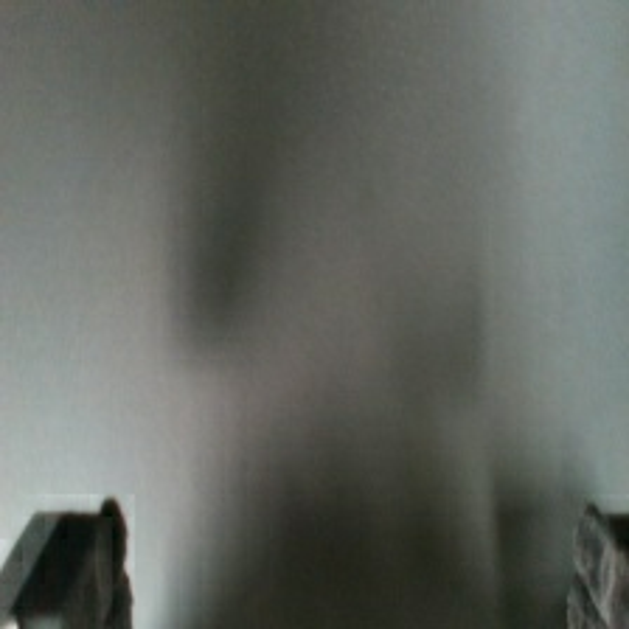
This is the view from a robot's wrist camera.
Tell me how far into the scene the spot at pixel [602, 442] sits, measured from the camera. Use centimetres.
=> Looks like 10.8 centimetres.
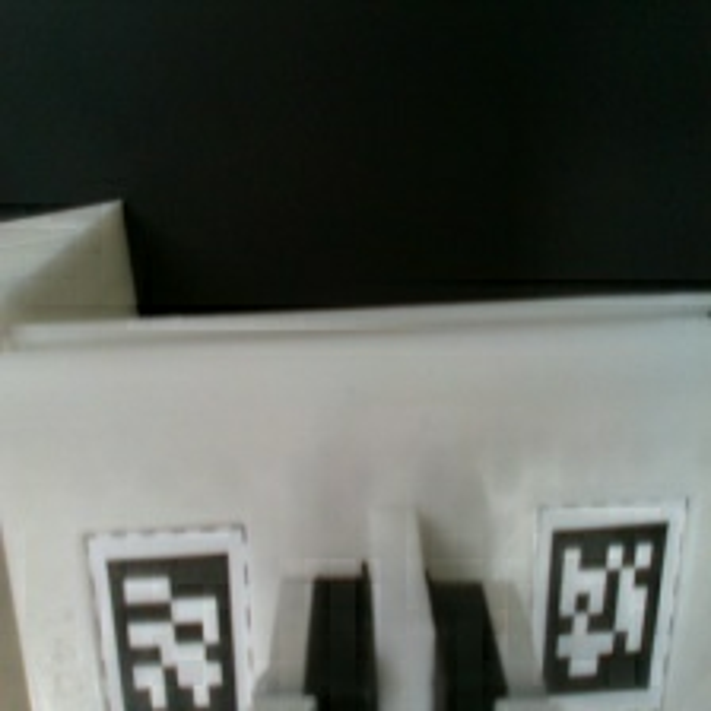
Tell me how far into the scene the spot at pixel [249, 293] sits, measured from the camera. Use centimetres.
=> Looks like 13.7 centimetres.
